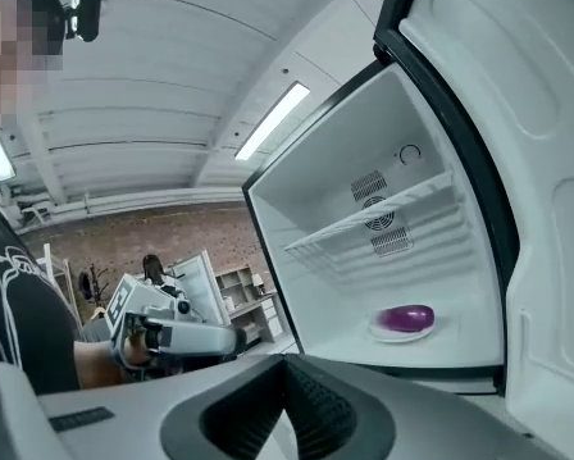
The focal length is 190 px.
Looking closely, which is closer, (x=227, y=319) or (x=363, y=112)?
(x=363, y=112)

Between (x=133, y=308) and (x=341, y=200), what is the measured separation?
0.41 metres

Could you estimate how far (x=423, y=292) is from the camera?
31.0cm

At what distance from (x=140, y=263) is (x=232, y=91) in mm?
1890

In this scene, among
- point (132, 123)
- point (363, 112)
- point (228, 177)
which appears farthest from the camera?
point (228, 177)

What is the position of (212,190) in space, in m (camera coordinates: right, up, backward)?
(-0.940, 0.518, -2.387)

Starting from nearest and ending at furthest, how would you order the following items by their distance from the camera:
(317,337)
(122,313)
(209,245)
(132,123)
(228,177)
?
(122,313) → (317,337) → (132,123) → (209,245) → (228,177)

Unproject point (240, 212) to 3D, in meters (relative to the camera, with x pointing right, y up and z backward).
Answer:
(-0.699, 0.278, -2.892)

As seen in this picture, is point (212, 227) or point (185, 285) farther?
point (212, 227)

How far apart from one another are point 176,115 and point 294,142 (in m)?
1.77

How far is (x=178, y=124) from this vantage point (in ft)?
5.20

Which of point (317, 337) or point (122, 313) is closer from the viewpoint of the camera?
point (122, 313)

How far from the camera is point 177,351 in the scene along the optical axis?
11.3cm

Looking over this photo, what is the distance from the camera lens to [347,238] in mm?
419

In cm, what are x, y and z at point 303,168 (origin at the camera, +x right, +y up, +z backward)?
(2.8, 10.8, -33.8)

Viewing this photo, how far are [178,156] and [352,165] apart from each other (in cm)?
219.2

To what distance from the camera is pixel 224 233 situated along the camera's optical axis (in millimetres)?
2594

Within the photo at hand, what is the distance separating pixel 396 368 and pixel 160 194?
2.43 meters

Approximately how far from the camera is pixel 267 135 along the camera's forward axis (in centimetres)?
173.8

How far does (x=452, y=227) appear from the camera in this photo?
0.27m

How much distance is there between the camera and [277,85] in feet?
5.17

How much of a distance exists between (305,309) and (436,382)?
25.1 cm

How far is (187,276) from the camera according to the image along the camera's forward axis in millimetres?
1486
